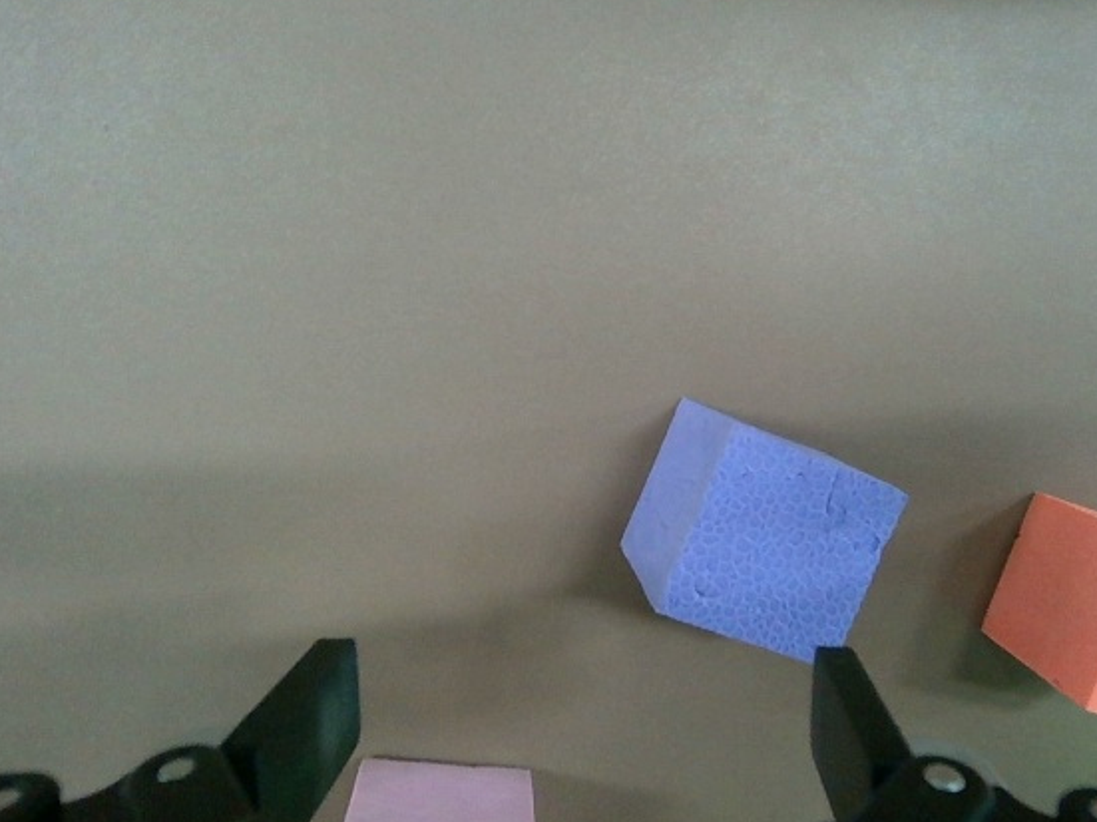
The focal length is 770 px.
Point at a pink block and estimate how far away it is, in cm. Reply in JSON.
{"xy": [438, 813], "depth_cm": 25.2}
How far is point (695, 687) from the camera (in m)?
0.291
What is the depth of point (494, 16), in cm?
24.4
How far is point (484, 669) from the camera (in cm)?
27.5
